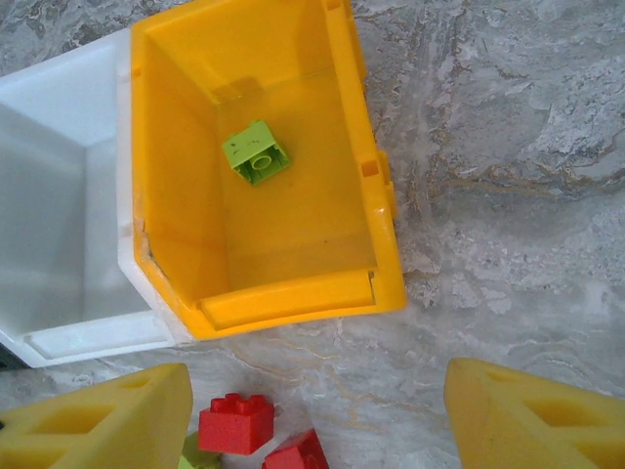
> I need the approach-axis distance from the fingertips to the white bin located at column 70, row 308.
A) 40 mm
B) 151 mm
C) 78 mm
D) 294 mm
B
> How far ahead along the tool axis is the orange plastic bin located at column 241, row 258 from the TCP?
A) 149 mm
B) 241 mm
A
> Work out where to send the fingers, relative to themselves, to reach the green lego located at column 255, row 155.
A) left 36 mm, up 16 mm and forward 162 mm
B) right 36 mm, up 16 mm and forward 162 mm
A
> What side-to-side motion aligns the claw with the orange plastic bin located at column 241, row 258?
A) left 47 mm
B) right 47 mm
A
